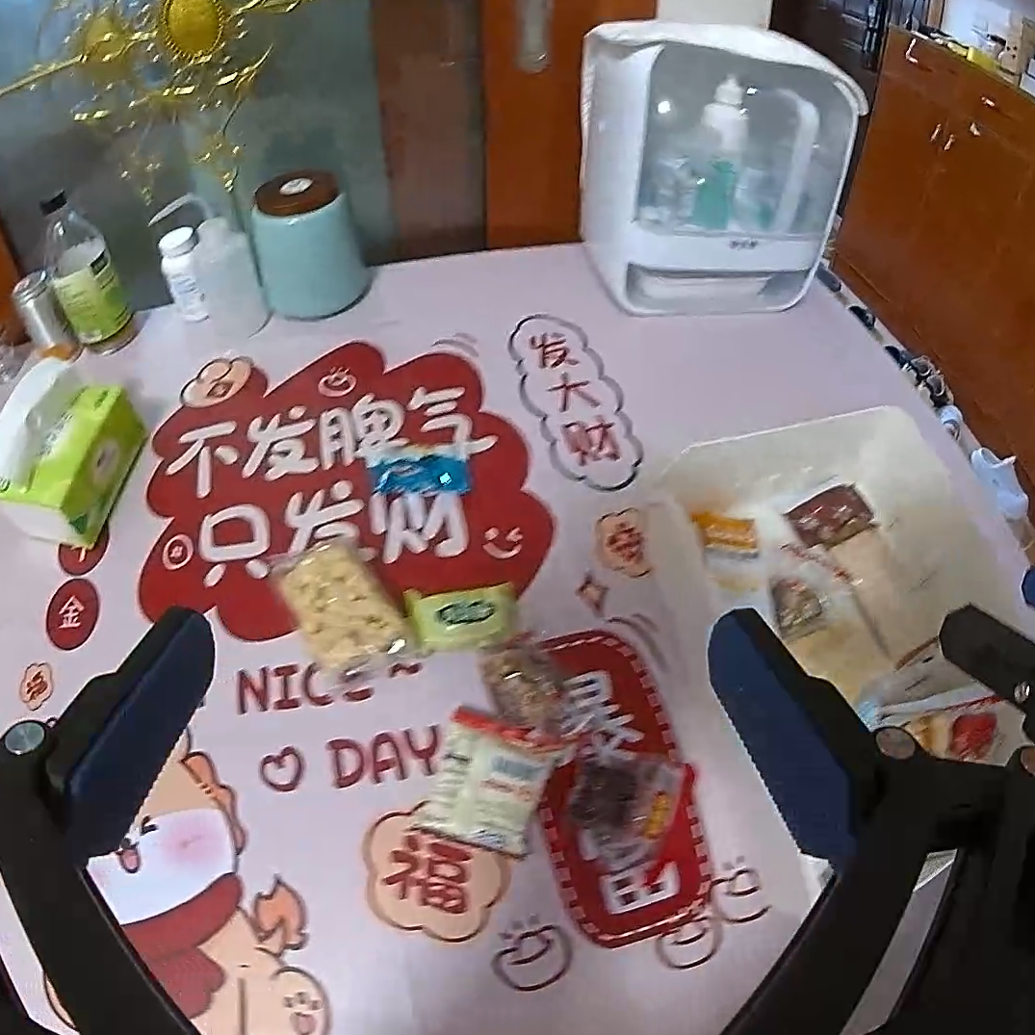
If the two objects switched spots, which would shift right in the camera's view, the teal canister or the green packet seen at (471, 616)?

The teal canister

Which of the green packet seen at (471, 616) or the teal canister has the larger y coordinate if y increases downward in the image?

The green packet

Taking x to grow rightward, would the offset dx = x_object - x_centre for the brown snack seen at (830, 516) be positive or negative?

Positive

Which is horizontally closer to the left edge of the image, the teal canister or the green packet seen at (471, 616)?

The teal canister

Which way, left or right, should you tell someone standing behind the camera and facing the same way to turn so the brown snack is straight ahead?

Right

